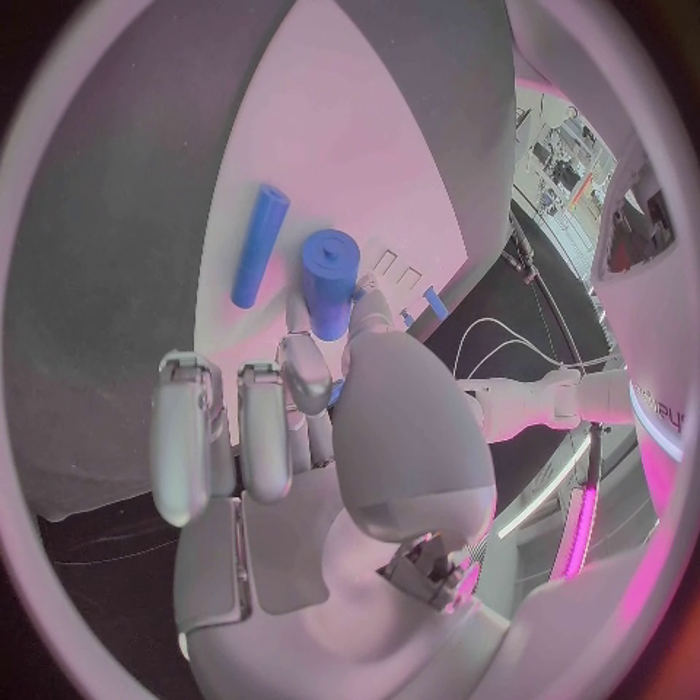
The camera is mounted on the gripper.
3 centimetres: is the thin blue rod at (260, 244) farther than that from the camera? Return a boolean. True
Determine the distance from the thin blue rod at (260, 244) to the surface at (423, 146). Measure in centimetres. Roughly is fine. 12 centimetres.
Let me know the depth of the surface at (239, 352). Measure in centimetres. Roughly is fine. 14 centimetres.
